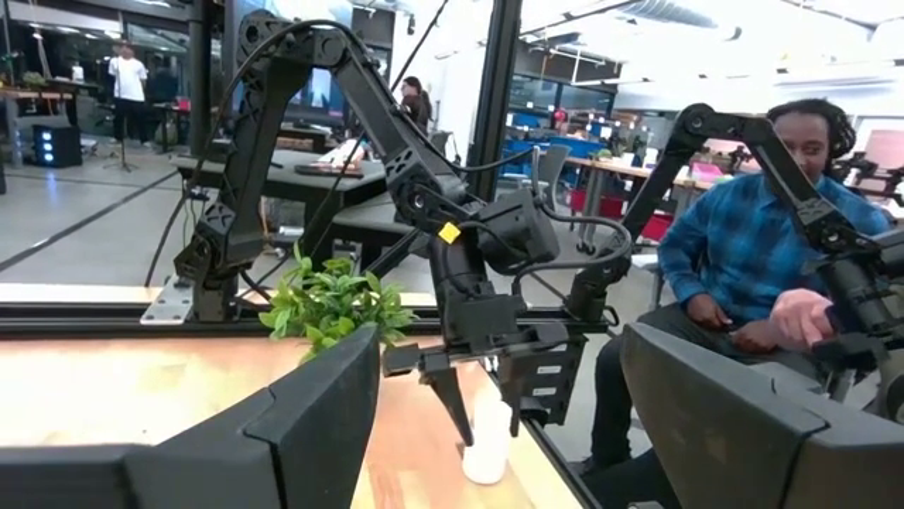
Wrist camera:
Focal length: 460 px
If something is placed just left of the plant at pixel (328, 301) in the picture, is it on the side of the plant that faces the bottle at pixel (485, 461)?
=> no
Turn the picture a full 360 degrees. Is the bottle at pixel (485, 461) now to the right or left of the plant?
=> right
